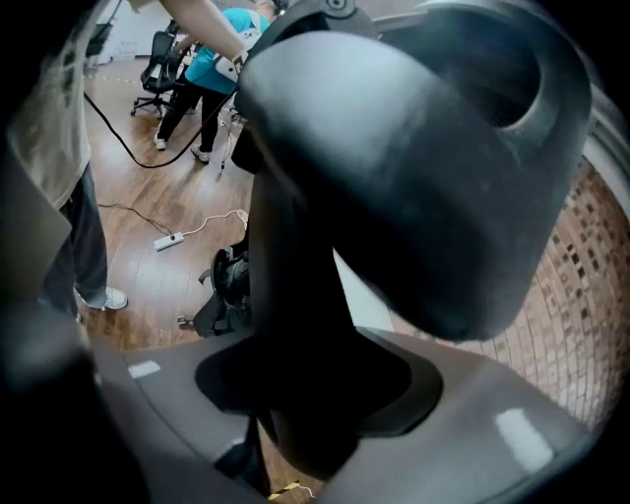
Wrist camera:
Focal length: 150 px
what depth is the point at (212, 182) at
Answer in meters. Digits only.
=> 1.21
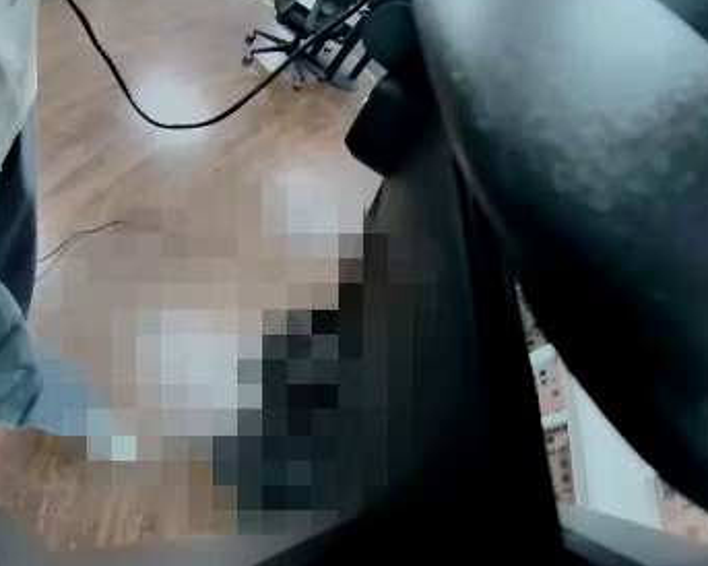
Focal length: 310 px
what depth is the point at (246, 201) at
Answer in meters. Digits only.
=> 1.40
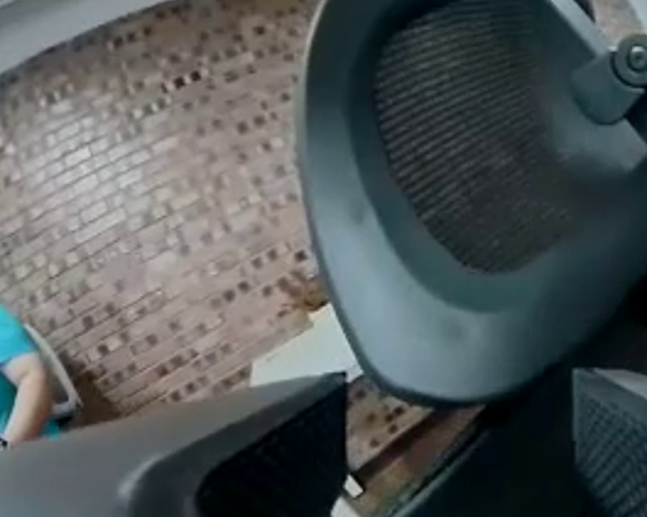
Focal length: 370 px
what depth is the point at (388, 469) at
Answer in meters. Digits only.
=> 1.69
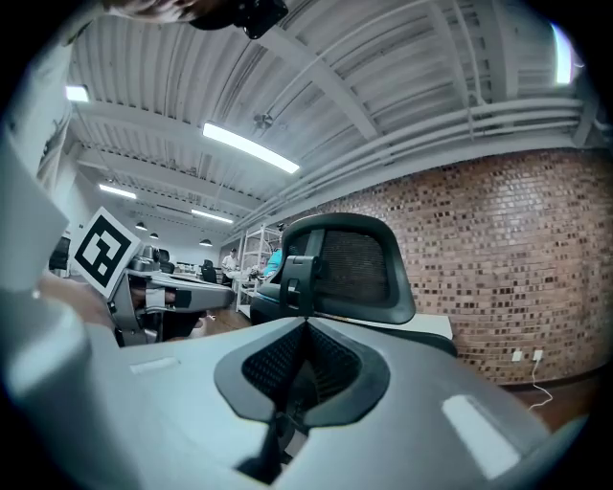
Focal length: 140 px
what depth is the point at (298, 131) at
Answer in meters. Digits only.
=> 1.71
